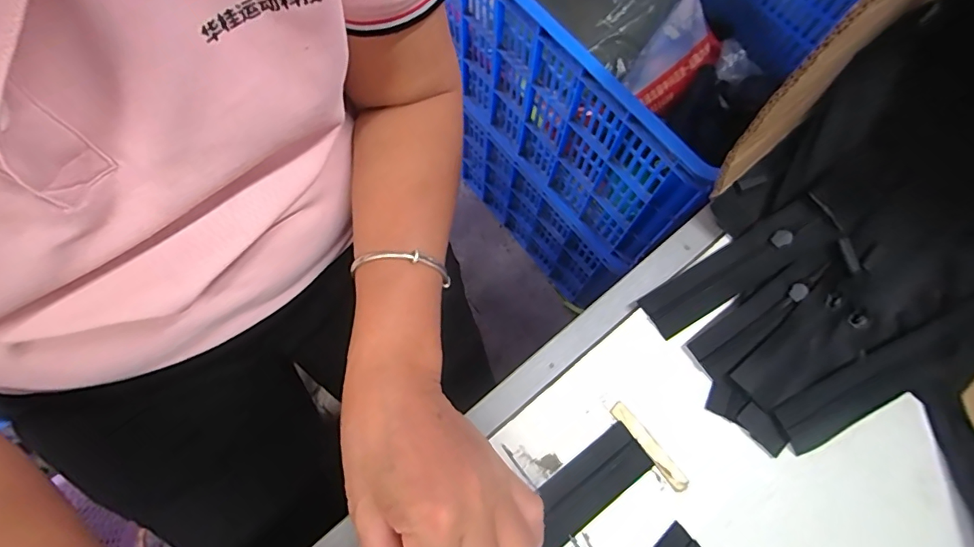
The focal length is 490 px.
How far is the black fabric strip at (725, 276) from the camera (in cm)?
32.5
